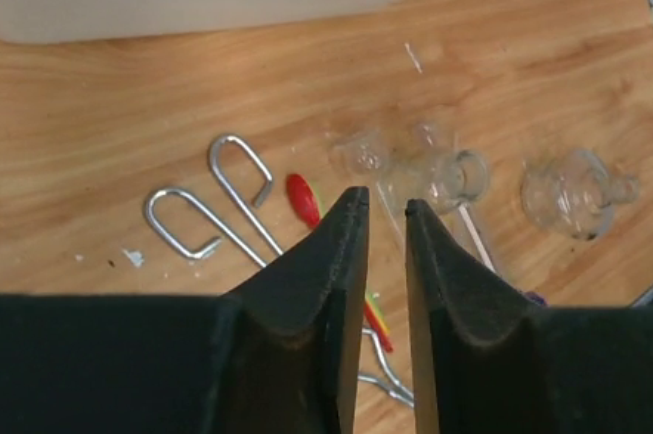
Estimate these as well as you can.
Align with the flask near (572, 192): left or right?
Right.

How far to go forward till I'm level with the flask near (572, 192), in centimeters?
Estimated 19.0 cm.

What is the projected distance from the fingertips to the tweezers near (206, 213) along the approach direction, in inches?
Estimated 4.1 in.

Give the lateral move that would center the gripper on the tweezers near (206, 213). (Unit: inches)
It comes to 4.4 in left.

